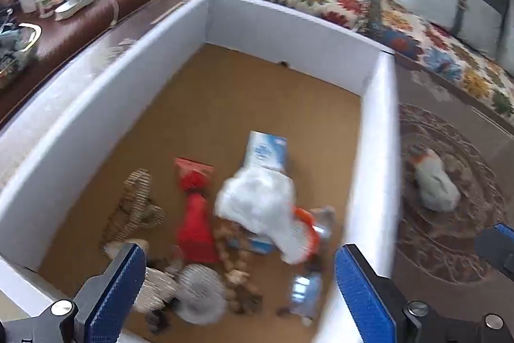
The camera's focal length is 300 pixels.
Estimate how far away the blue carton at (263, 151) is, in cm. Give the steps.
Real span ≈ 4.8 cm
Endpoints: (246, 148), (286, 156)
Apparent span = √((286 − 246)² + (156 − 148)²) = 41 px
Depth = focal length × real span ÷ apparent span = 300 × 4.8 ÷ 41 = 35.1 cm
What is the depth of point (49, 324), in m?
0.061
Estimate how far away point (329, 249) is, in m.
0.310
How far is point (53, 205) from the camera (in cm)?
26.3
